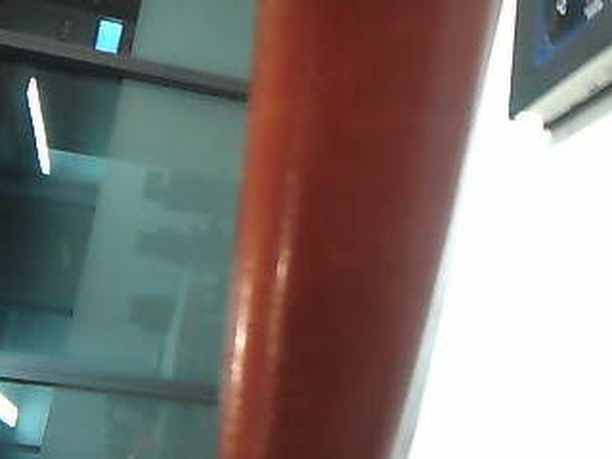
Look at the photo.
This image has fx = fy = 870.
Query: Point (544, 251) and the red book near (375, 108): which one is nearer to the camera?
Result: red book near (375, 108)
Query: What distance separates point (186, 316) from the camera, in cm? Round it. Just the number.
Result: 302
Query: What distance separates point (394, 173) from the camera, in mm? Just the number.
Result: 69
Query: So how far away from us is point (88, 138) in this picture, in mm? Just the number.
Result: 3239
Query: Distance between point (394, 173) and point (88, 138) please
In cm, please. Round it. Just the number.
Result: 329
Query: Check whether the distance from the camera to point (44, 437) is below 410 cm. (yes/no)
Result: yes
